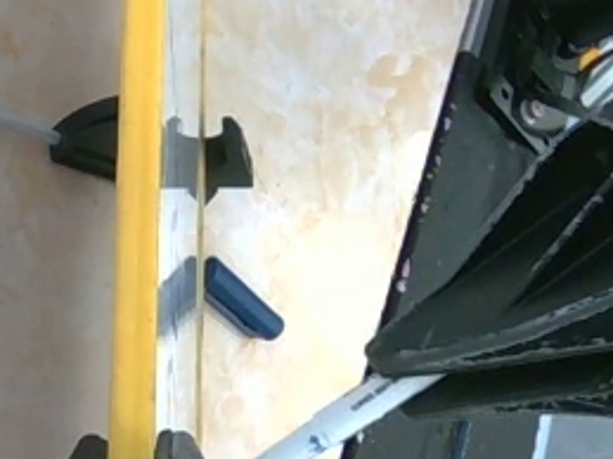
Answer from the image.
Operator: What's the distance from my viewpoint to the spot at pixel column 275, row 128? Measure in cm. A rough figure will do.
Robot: 44cm
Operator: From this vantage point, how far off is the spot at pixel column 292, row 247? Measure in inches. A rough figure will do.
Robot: 17in
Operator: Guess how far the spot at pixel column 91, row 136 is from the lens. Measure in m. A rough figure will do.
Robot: 0.34m
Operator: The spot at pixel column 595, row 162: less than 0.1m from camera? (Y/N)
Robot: N
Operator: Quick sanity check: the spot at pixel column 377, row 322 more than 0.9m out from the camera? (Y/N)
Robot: N
